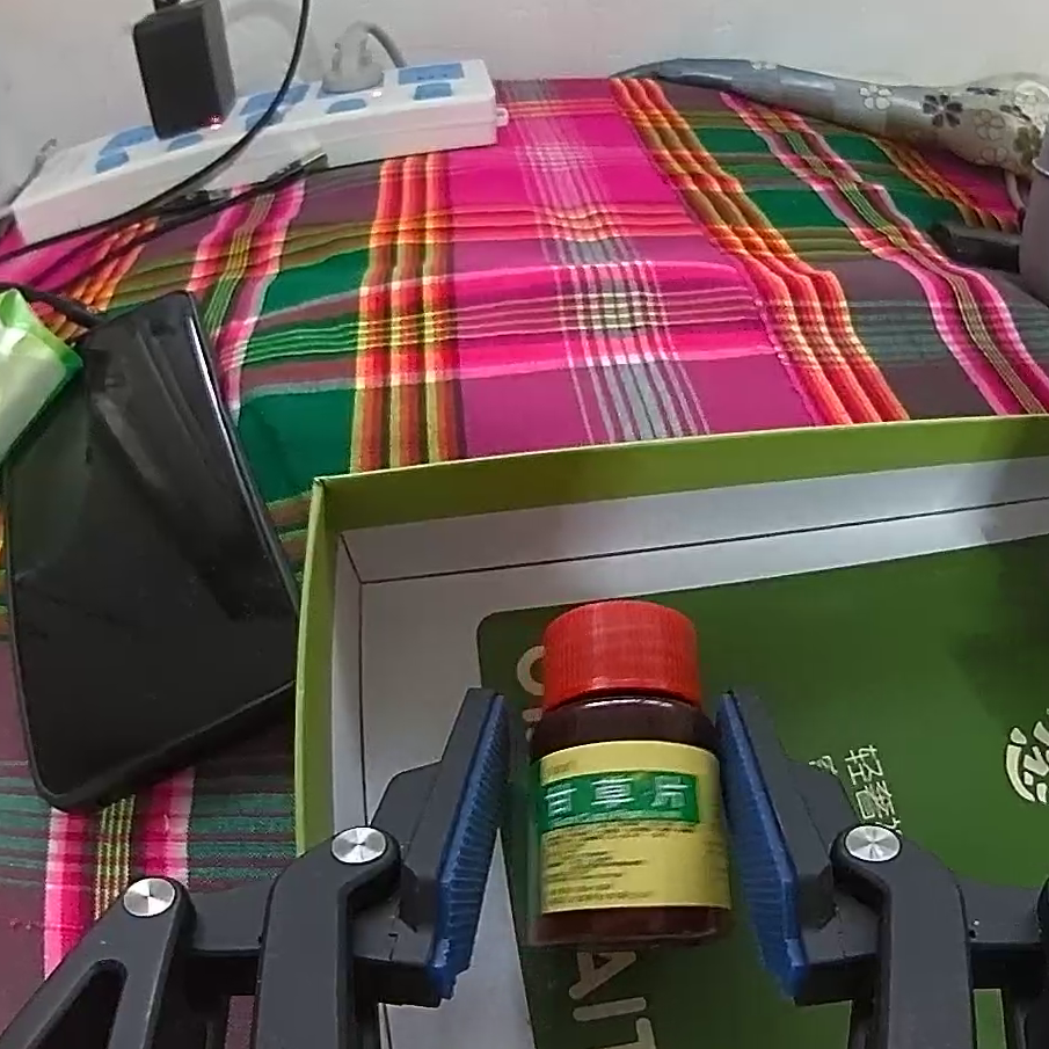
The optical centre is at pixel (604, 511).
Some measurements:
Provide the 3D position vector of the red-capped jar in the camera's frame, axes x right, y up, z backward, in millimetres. (3, -33, -104)
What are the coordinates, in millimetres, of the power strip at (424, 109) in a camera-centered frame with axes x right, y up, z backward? (-83, 190, -280)
